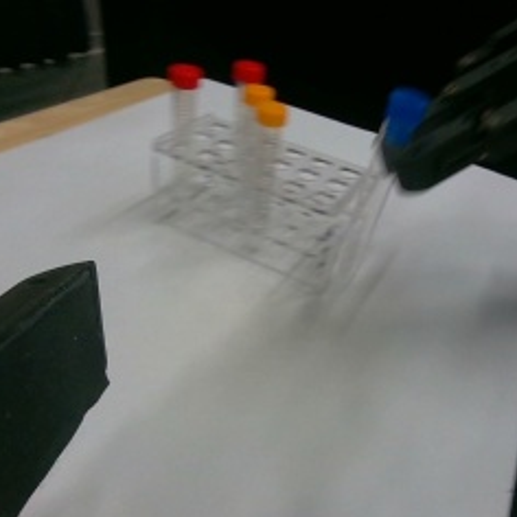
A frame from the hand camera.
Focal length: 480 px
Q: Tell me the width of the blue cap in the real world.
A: 1.7 cm.
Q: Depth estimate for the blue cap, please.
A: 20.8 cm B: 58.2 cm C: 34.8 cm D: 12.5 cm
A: A
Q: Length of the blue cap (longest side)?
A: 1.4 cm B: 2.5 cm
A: B
